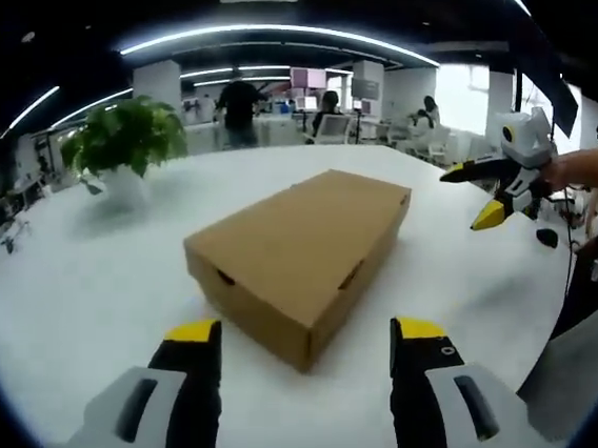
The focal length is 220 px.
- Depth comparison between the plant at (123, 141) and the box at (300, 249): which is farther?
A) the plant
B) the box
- A
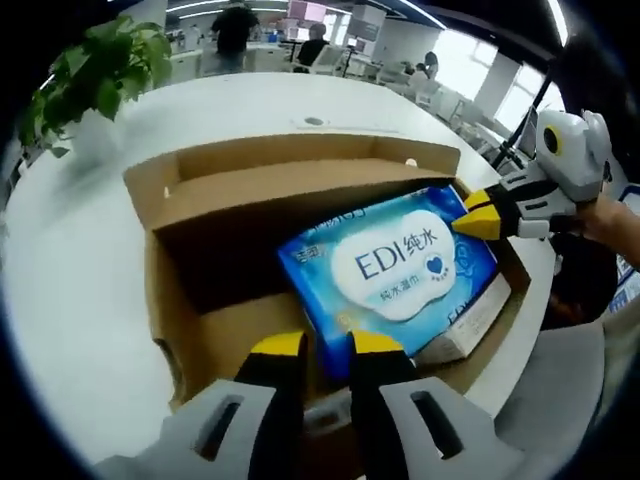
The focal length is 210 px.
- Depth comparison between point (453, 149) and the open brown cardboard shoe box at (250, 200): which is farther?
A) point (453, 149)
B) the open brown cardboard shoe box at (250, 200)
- A
